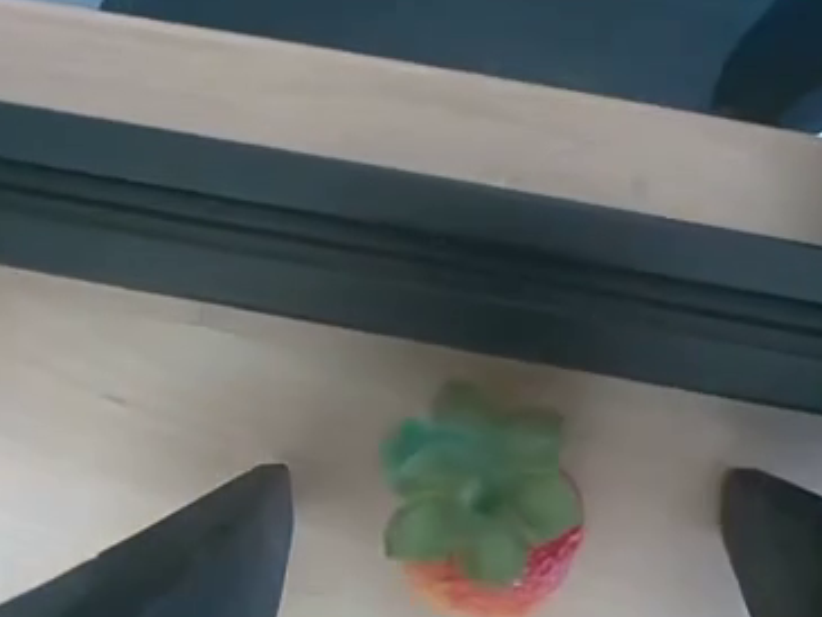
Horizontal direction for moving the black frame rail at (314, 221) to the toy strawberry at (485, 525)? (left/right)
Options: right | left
right
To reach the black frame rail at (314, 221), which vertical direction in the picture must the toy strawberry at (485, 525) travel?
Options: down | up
up
